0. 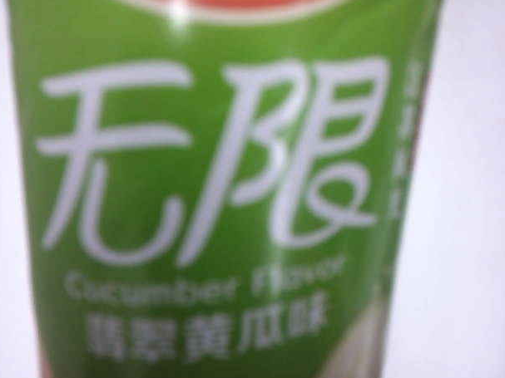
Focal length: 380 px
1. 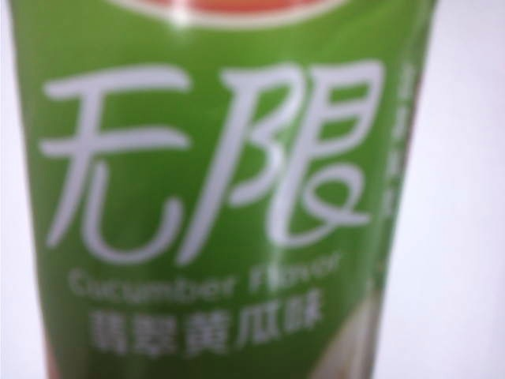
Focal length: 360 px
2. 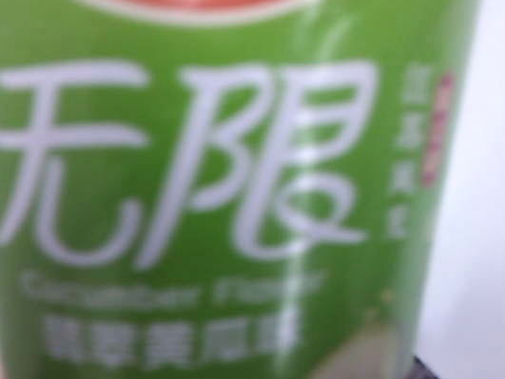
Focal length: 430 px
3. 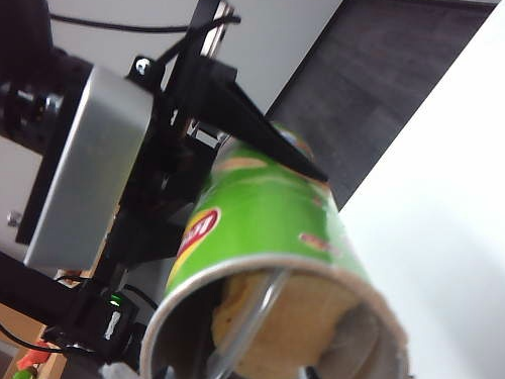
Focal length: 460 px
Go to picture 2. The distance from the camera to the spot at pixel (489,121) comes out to 0.098 m.
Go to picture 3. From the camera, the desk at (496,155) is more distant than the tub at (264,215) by 0.244 m.
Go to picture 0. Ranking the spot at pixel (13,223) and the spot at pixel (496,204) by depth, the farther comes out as the spot at pixel (13,223).
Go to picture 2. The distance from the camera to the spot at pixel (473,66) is 0.096 m.
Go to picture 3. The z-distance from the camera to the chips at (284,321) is 0.145 m.
